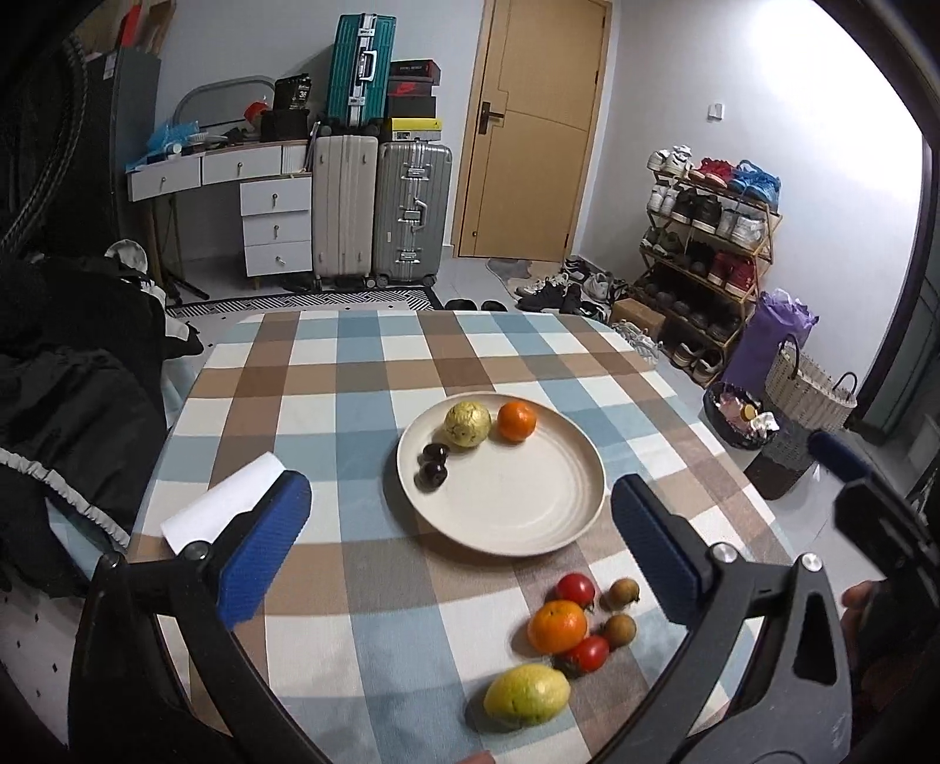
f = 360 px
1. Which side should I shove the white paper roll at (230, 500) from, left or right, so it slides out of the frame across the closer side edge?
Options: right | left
right
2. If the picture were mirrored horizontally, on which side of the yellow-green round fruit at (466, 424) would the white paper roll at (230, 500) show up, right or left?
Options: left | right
right
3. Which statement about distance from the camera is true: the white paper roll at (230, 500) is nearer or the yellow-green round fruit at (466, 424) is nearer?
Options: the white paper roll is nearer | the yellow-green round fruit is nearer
the white paper roll is nearer
